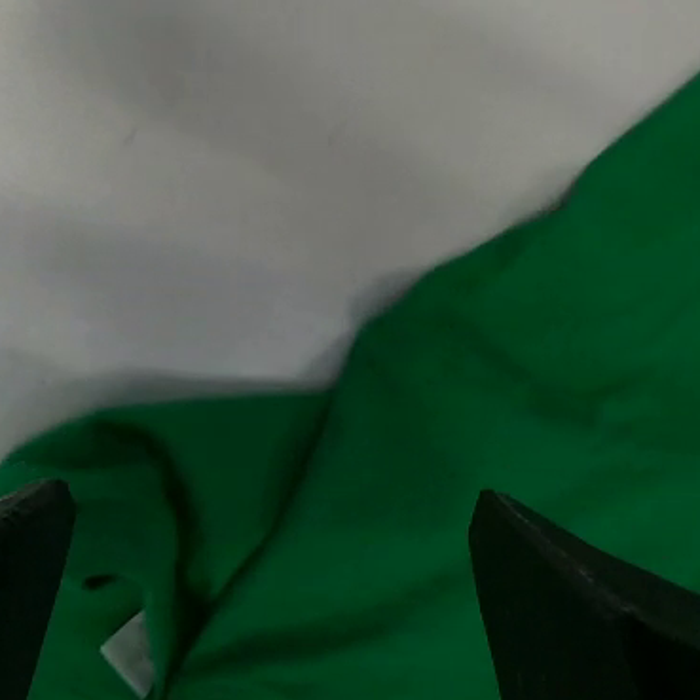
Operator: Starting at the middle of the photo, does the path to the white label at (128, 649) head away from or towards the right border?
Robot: away from
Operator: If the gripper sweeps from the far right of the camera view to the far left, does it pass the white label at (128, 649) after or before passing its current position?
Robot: after
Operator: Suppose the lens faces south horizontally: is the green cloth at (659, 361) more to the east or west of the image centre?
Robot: west
